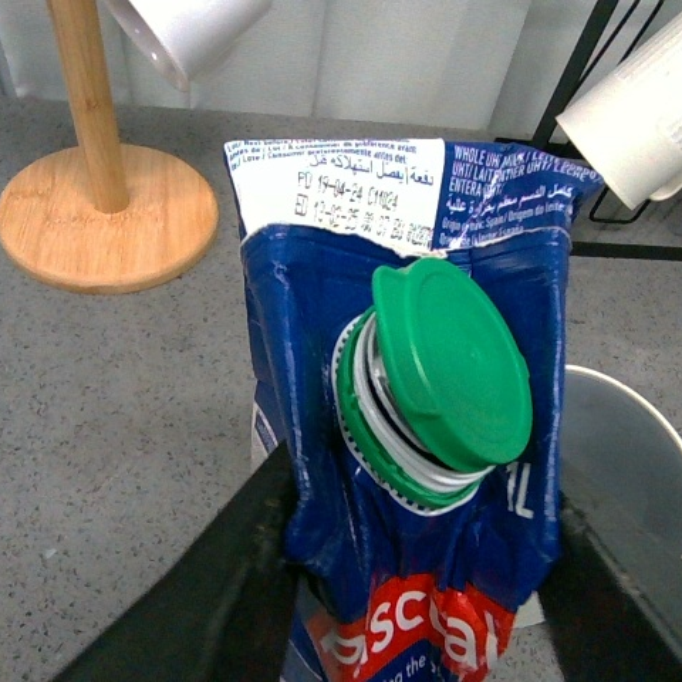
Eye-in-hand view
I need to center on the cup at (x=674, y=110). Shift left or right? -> Right.
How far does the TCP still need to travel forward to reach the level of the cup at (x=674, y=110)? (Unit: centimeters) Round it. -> 27 centimeters.
